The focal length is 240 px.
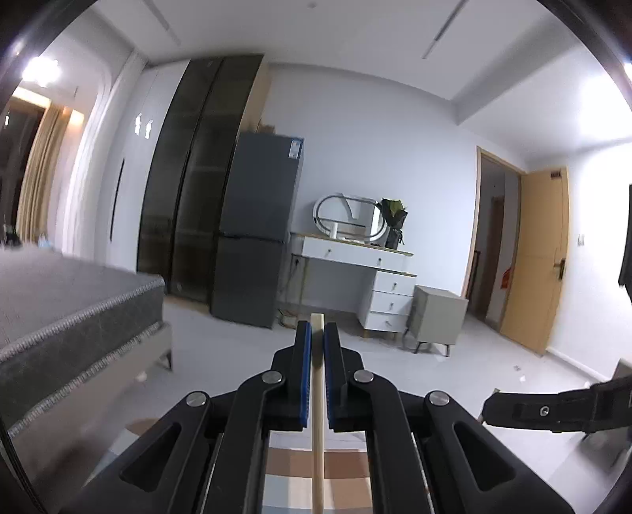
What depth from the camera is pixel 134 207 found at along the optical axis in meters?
1.639

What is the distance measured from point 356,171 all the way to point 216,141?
1226 mm

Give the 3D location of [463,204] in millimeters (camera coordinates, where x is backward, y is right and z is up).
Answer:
(-2131, 1538, 677)

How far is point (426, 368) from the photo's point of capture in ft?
4.670

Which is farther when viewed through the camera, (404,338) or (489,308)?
(489,308)

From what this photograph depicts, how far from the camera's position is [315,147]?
6.607ft

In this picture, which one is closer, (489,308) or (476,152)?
(476,152)

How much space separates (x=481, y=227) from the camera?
3455 millimetres

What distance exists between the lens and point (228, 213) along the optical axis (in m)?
1.569

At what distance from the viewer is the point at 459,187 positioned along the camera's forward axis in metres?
2.106

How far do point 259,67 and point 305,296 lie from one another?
2163 mm

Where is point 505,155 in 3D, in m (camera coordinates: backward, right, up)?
(-2.087, 2.361, 1.408)

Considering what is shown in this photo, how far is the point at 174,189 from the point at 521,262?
3663 mm

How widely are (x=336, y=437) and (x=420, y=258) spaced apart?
1.816 meters

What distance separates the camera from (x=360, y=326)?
6.739ft

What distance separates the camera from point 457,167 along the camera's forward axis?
2.078 m

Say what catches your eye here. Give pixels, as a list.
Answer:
- pale wooden chopstick [316, 414]
